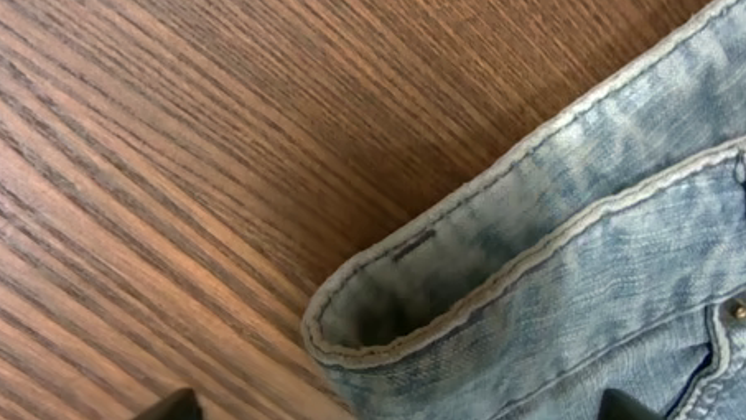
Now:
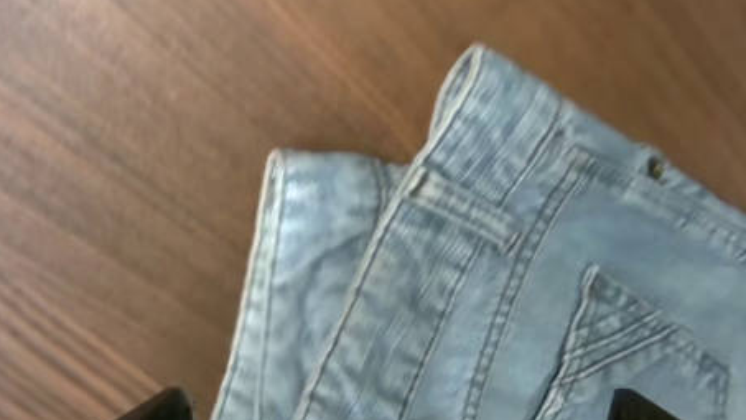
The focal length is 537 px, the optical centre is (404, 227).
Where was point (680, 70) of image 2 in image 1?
out of view
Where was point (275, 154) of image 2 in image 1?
out of view
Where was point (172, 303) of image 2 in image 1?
[301, 139]
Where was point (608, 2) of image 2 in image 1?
out of view
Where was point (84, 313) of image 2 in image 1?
[160, 148]
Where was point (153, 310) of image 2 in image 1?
[272, 149]
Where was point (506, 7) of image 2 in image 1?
out of view
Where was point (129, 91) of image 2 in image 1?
out of view
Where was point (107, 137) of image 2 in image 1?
out of view
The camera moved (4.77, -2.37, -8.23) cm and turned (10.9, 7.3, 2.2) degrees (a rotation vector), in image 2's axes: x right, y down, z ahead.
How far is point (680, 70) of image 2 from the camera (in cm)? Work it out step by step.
Same point in image 1: out of view, so can't triangulate
Depth ≈ 25.7 cm
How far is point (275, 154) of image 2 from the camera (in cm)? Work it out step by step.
Same point in image 1: out of view, so can't triangulate
Depth ≈ 19.7 cm
